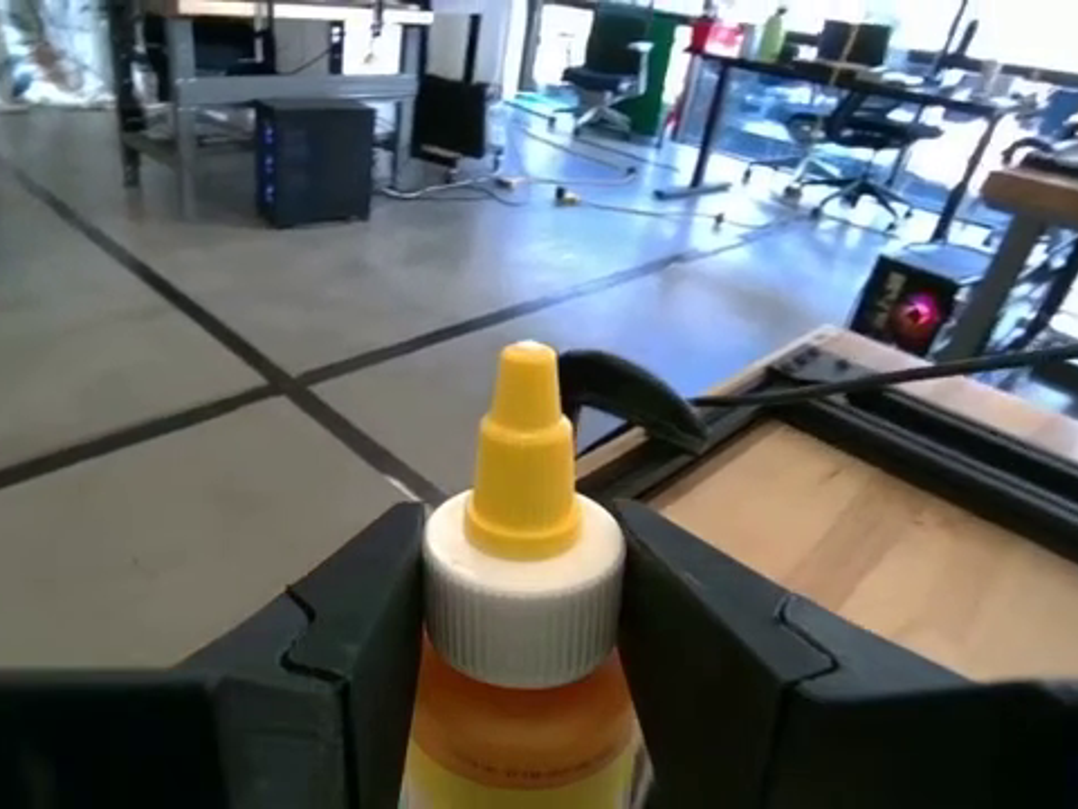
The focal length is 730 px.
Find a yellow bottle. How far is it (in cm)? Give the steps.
Pixel: (524, 720)
Opposite edges: (427, 575), (620, 575)
Size in pixels = 620 - 427 = 193 px
Physical size: about 2.4 cm
Depth = focal length * physical size / size in pixels = 730 * 2.4 / 193 = 9.1 cm
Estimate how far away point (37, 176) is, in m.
3.247
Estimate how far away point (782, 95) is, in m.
3.800
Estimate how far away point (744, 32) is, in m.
3.331
